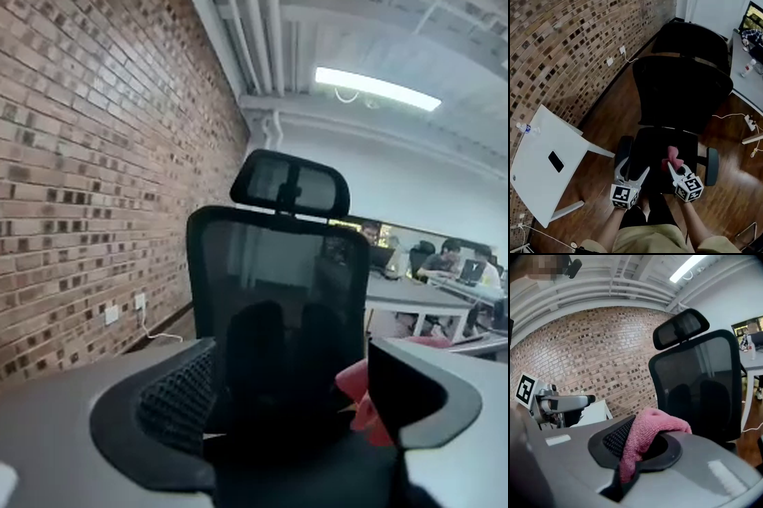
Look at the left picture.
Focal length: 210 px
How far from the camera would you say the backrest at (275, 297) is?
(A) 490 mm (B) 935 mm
A

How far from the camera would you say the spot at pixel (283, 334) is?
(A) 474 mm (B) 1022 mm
A

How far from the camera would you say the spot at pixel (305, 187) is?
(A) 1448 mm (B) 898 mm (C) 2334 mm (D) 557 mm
D

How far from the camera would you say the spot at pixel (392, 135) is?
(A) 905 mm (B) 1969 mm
B

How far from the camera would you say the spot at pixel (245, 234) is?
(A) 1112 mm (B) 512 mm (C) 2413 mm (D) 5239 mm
B

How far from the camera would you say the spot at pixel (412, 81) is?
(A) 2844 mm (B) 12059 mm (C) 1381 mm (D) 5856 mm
C

